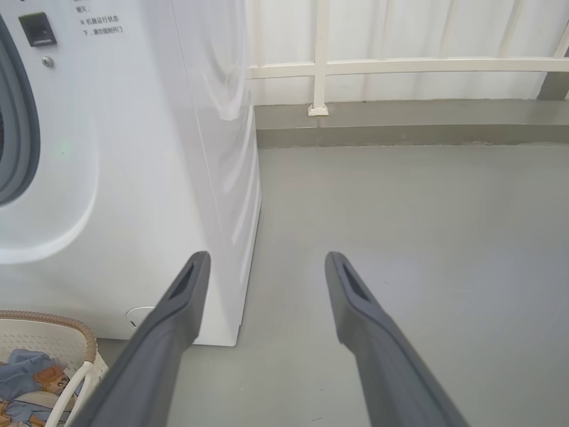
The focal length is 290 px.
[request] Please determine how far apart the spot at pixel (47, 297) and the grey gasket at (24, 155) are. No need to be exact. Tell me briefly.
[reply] Going straight from the spot at pixel (47, 297) to the grey gasket at (24, 155) covers 24cm.
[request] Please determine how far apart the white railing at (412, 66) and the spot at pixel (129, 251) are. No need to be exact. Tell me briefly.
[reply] Going straight from the white railing at (412, 66) to the spot at pixel (129, 251) covers 97cm.
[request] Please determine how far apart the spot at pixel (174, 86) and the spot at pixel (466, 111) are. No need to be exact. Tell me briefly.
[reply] Going straight from the spot at pixel (174, 86) to the spot at pixel (466, 111) covers 109cm.
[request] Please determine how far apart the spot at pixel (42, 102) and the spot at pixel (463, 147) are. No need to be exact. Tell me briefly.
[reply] Going straight from the spot at pixel (42, 102) to the spot at pixel (463, 147) covers 107cm.
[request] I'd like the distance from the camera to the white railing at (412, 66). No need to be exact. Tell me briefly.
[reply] The range from the camera to the white railing at (412, 66) is 92cm.
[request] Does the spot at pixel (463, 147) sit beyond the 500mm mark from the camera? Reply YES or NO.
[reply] YES
